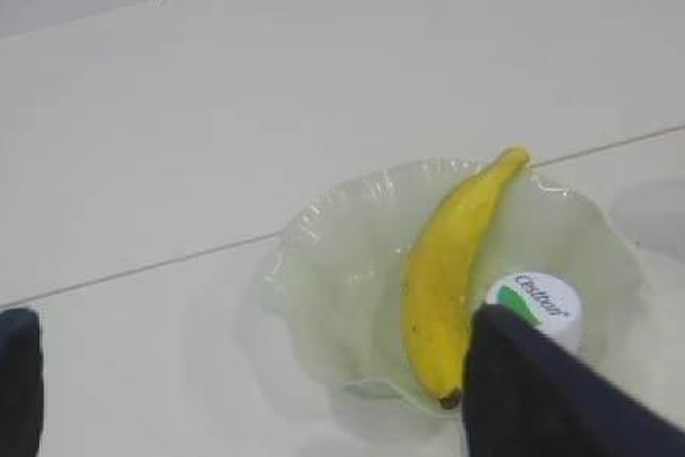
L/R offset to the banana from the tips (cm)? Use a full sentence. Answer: Measured sideways from the fingers, the position of the banana is 12.4 centimetres to the right.
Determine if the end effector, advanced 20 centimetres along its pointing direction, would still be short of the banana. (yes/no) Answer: Yes
